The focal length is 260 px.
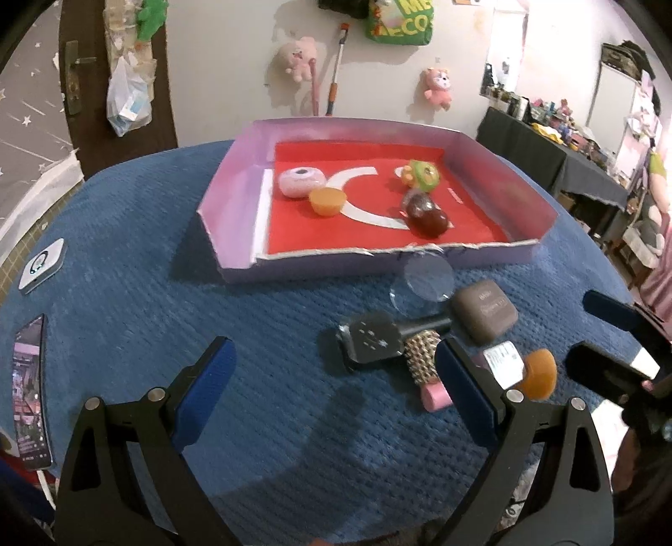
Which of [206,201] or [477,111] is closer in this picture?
[206,201]

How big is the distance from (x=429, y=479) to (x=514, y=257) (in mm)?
210

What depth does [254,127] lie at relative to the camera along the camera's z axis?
29.3 centimetres

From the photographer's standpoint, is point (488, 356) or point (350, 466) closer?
point (350, 466)

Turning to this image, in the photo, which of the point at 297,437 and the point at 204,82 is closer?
the point at 297,437

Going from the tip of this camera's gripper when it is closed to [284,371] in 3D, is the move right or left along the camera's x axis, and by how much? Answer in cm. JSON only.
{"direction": "left", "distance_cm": 2.9}

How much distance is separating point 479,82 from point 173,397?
70.14 inches

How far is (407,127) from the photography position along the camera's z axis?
32.0cm

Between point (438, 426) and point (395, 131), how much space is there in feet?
1.151

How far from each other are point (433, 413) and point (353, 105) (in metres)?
1.408

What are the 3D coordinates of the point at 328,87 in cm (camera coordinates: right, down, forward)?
(-2.4, -90.3, 107.4)

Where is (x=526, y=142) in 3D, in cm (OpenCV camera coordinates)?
(100.9, -66.0, 95.7)

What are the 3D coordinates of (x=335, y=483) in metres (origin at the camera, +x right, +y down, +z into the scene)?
(0.001, 0.114, 0.102)

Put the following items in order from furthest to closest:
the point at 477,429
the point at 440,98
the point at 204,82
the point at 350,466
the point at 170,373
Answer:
the point at 440,98 → the point at 204,82 → the point at 170,373 → the point at 350,466 → the point at 477,429

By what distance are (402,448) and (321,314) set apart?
0.341 feet

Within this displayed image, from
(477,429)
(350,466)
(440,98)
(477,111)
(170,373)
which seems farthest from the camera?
(477,111)

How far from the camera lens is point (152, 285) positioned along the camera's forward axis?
0.182 m

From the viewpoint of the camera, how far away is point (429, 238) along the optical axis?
241mm

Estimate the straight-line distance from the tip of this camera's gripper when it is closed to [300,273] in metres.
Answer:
0.065

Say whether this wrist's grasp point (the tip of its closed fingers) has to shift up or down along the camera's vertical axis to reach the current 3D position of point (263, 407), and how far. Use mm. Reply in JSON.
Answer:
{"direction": "down", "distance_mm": 46}

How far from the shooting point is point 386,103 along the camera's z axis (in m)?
1.178

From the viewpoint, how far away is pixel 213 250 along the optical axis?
0.161 m

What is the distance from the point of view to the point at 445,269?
167 mm

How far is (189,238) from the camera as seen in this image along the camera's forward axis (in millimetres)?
224

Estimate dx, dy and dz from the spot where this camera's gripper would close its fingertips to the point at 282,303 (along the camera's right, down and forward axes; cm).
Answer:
(-3.7, -0.9, 5.2)

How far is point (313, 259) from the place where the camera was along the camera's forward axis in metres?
0.166

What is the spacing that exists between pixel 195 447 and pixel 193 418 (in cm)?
7.6
